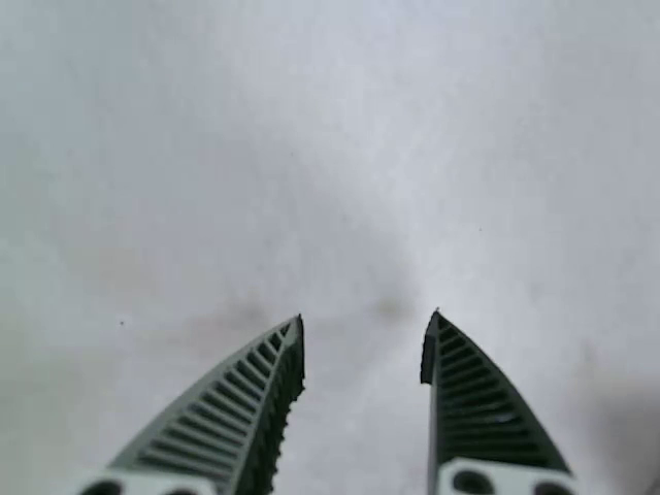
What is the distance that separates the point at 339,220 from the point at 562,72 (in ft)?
0.295

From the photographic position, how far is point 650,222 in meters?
0.162

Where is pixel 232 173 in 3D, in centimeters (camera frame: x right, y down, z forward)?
(-3.1, -2.4, 14.5)

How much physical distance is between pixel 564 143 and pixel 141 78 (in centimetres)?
13.9

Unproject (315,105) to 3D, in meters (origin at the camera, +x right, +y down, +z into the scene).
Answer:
(-0.005, -0.045, 0.147)

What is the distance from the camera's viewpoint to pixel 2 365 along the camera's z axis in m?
0.142

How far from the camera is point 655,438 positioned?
16.6cm

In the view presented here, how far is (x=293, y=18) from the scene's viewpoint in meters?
0.146

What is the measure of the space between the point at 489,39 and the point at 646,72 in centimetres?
5.7

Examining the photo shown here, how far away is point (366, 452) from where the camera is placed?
0.152 meters

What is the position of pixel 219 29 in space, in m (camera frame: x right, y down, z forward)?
(-0.034, -0.067, 0.143)

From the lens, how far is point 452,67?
0.499 feet

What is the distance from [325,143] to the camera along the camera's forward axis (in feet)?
0.484

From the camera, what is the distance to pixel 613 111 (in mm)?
158

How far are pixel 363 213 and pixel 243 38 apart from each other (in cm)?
6.6

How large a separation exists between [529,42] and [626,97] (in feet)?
0.127

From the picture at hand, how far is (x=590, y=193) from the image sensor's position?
161 mm

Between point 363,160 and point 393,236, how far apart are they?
27 millimetres
